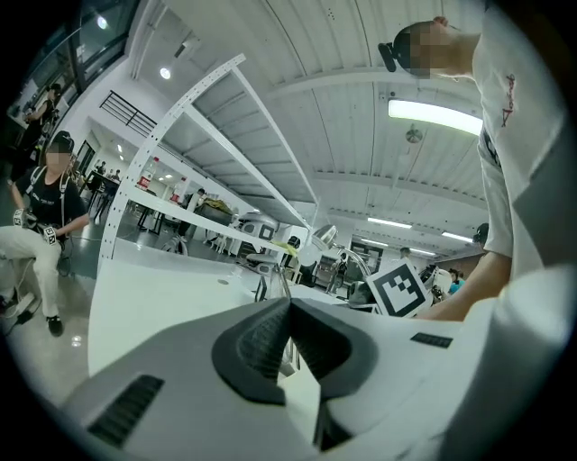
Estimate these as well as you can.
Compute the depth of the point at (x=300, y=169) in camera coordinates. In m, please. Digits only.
1.354
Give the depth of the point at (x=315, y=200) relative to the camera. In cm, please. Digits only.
191.6
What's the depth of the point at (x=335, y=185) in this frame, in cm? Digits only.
310.5
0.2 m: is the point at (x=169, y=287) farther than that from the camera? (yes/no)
yes
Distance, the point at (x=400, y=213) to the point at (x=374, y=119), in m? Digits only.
2.920
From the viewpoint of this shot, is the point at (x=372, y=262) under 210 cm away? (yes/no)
no
